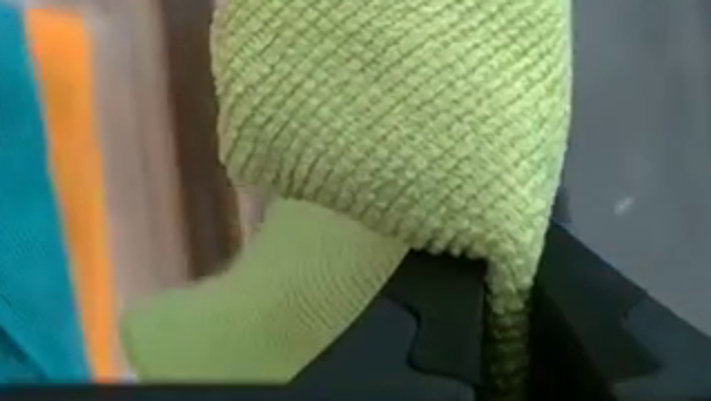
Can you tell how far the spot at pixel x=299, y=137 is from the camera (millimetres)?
I'd say 92 mm.
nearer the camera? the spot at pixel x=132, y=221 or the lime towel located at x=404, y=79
The lime towel located at x=404, y=79 is closer to the camera.
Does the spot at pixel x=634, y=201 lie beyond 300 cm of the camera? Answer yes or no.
no
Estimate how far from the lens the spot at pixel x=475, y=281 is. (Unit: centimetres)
The spot at pixel x=475, y=281 sits about 8.2 cm away.
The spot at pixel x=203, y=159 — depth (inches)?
Looks like 13.8 in.
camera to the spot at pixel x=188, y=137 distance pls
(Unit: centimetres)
Its depth is about 34.7 cm.
